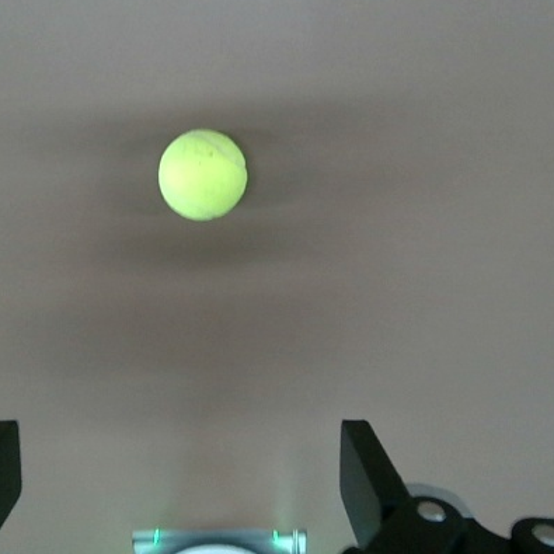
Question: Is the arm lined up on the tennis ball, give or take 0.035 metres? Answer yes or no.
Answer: No.

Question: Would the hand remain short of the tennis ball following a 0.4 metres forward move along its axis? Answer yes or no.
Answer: No.

